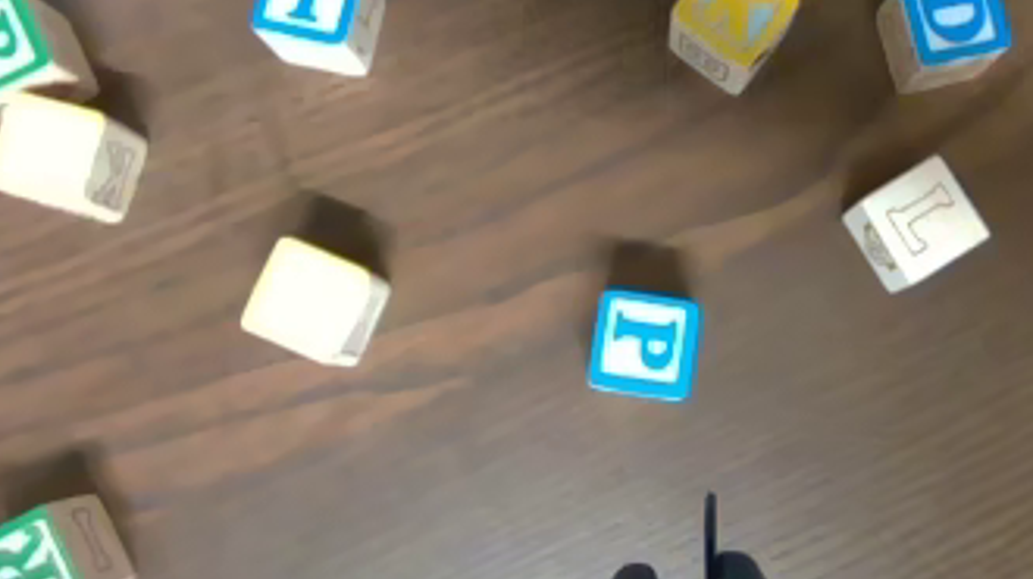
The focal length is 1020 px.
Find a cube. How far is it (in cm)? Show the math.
Position in the image: (314, 311)
Edges: (259, 276), (371, 332)
Span in pixels = √((371 - 259)² + (332 - 276)²) = 125 px
Real span ≈ 3.7 cm
Distance = focal length × real span / span in pixels = 1020 × 3.7 / 125 = 30.2 cm
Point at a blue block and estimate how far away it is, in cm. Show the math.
Position in the image: (649, 327)
Edges: (638, 397), (653, 295)
Span in pixels = √((653 - 638)² + (397 - 295)²) = 103 px
Real span ≈ 3.1 cm
Distance = focal length × real span / span in pixels = 1020 × 3.1 / 103 = 30.7 cm
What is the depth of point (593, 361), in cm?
30.6
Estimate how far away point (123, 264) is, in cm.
33.3
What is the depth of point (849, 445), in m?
0.337
